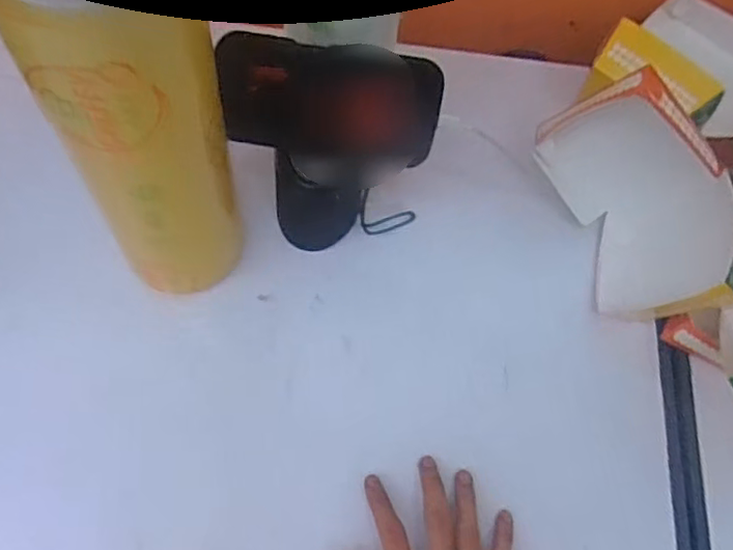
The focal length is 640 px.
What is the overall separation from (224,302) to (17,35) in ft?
0.974

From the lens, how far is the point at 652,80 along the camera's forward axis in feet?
1.657

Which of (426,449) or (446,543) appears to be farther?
(426,449)

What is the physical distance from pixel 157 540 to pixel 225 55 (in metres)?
0.363

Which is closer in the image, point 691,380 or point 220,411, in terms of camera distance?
point 220,411

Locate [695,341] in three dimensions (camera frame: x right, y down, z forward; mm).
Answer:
(275, 56, 556)

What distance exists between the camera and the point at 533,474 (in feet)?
1.739

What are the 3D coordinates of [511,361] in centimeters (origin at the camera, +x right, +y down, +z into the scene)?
(12.5, 7.5, 56.2)

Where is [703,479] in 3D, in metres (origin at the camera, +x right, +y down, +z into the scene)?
(0.273, 0.167, 0.539)

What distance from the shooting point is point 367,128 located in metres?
0.477

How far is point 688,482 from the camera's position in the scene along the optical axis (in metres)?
0.539

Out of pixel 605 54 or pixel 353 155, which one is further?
pixel 605 54

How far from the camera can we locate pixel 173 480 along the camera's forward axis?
49.3cm

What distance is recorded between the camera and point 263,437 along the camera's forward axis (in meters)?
0.516

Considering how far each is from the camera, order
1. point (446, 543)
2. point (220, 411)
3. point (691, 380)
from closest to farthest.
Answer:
1. point (446, 543)
2. point (220, 411)
3. point (691, 380)

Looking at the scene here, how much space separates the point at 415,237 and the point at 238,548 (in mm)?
305

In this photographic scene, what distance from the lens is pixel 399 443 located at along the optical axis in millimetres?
528

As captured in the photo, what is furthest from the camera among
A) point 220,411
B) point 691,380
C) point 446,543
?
point 691,380

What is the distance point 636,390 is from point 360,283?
254 millimetres

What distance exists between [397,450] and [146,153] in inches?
12.11

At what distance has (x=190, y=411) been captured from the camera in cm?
51.5

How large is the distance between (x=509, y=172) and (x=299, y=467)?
1.095ft

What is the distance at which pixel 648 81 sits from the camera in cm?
50.5
